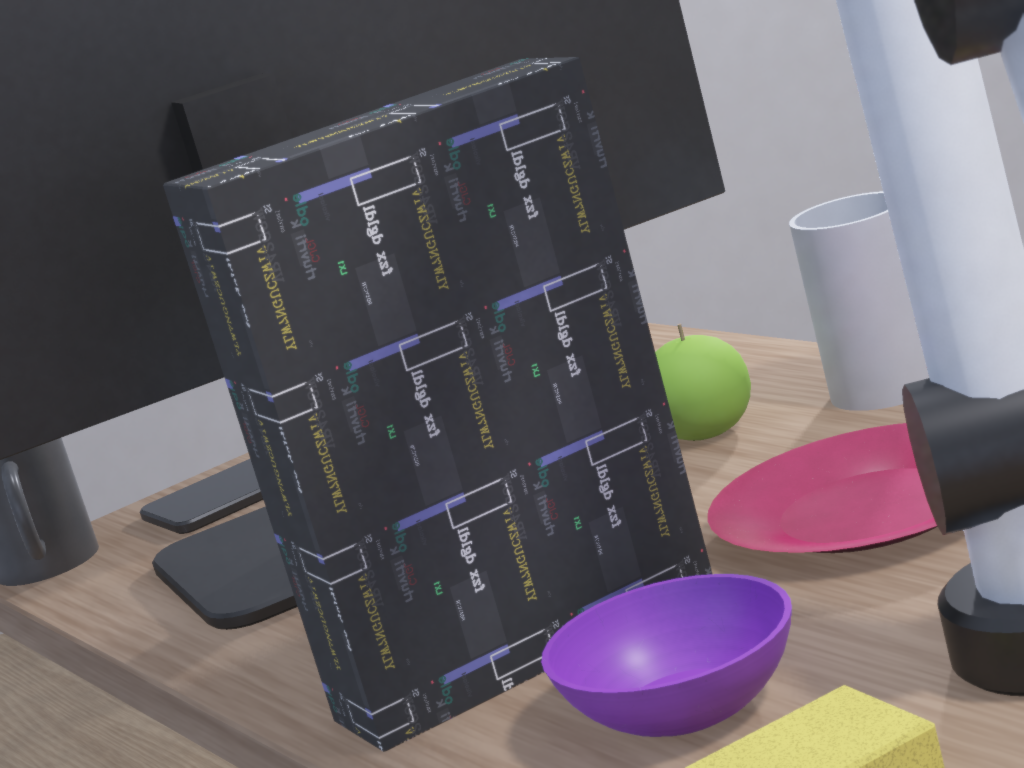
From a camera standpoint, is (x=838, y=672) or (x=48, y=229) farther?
(x=48, y=229)

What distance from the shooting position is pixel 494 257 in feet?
3.14

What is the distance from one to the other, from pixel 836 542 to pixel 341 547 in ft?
0.83

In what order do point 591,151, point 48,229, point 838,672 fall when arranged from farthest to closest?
point 48,229, point 591,151, point 838,672

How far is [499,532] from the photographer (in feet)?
3.20

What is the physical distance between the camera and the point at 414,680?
96.3 centimetres

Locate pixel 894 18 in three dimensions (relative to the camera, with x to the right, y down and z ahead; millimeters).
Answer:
(149, -143, 815)

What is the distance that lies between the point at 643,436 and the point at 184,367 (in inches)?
12.67

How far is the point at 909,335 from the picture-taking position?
1.22 metres

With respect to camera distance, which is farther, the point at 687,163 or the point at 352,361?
the point at 687,163

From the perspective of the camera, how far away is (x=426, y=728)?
969 mm

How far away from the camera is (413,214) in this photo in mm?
935

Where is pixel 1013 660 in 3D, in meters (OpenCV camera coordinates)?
(0.202, 0.111, 0.841)

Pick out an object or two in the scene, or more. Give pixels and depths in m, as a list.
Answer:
- box (442, 386): 0.952 m
- bowl (670, 650): 0.955 m

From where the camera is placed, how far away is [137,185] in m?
1.18

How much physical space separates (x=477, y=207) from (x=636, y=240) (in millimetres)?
2659

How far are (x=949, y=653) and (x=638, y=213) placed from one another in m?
0.49

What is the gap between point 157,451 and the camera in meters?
3.61
